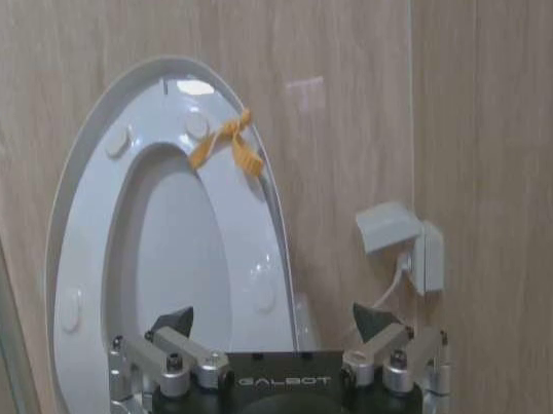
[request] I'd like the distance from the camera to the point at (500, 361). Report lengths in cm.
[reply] I'd estimate 51.2 centimetres.
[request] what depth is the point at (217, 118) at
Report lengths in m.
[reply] 0.491 metres from the camera.
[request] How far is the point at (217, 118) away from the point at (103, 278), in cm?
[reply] They're about 25.1 centimetres apart.
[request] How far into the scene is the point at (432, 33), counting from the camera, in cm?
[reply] Maybe 65.2 centimetres.
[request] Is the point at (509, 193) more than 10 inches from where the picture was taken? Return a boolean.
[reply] true
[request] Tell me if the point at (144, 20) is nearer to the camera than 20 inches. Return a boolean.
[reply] false
